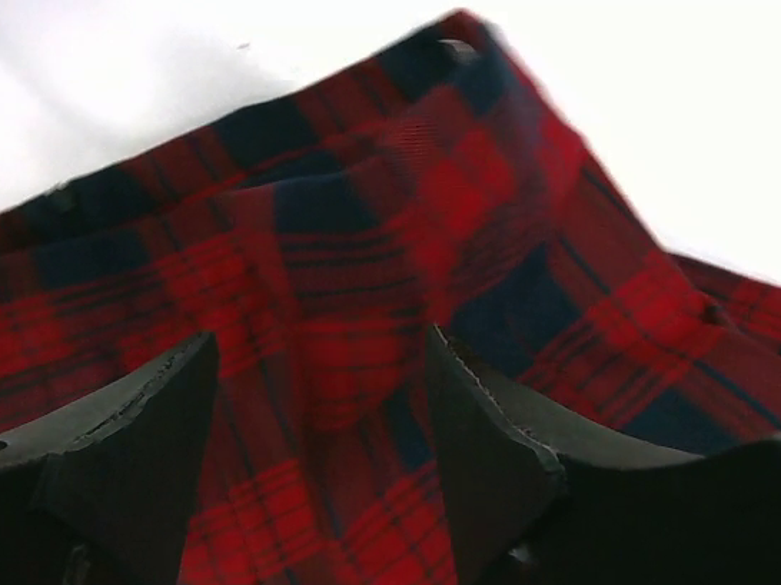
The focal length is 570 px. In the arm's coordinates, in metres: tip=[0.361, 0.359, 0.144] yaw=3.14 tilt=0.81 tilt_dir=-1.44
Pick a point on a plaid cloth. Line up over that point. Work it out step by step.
Plaid cloth: pixel (404, 195)
Where the gripper would land: (325, 332)
Error right in the picture ≈ 0.022 m
Error up in the picture ≈ 0.038 m
Picture right, in the arm's axes = (cos(yaw), sin(yaw)) = (cos(3.14), sin(3.14)) = (-1.000, 0.002)
Picture up, in the arm's axes = (-sin(yaw), cos(yaw)) = (-0.002, -1.000)
Move = error right × picture right + error up × picture up = 0.022 × (-1.000, 0.002) + 0.038 × (-0.002, -1.000) = (-0.022, -0.038) m
New position = tip + move = (0.361, 0.359) + (-0.022, -0.038) = (0.339, 0.321) m
Length of the move = √((-0.022)² + (-0.038)²) = 0.044 m
Lined up before moving (within 0.02 m)? 0.044 ≥ 0.02, so no
